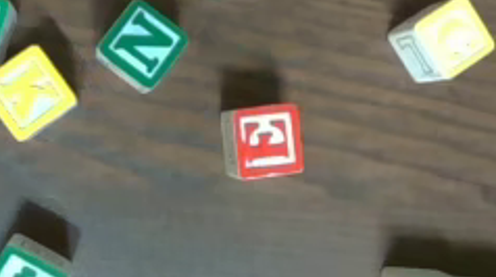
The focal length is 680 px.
Would a ruler show the green block at <144, 42> as wider than 2 centimeters?
Yes
Give me the depth of the yellow block at <26, 88>. Give it in cm. A rough figure will do. Leave out the unit.
28
Tell me the distance between the camera and the green block at <144, 42>. Give it in cm. A rough figure will do. Leave out the unit.
29
